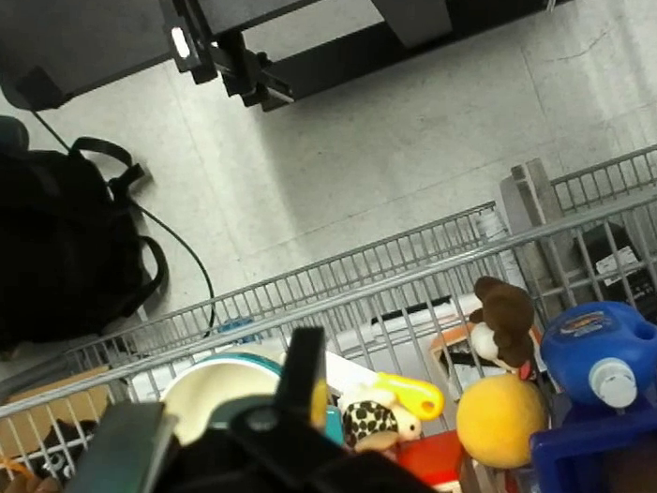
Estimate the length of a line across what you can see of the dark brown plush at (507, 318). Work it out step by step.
Physical size ~ 6.5 cm
Endpoints: (477, 280), (534, 352)
Apparent size = sqrt((534 - 477)**2 + (352 - 280)**2) = 92 px
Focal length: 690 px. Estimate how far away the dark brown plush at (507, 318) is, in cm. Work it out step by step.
Distance from the camera = focal length * physical size / apparent size = 690 * 6.5 / 92 = 48.8 cm
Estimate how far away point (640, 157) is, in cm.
107.0
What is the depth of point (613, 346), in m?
0.411
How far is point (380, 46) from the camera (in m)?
1.093
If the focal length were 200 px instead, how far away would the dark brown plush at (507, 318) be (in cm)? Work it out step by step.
Distance from the camera = focal length * physical size / apparent size = 200 * 6.5 / 92 = 14.1 cm
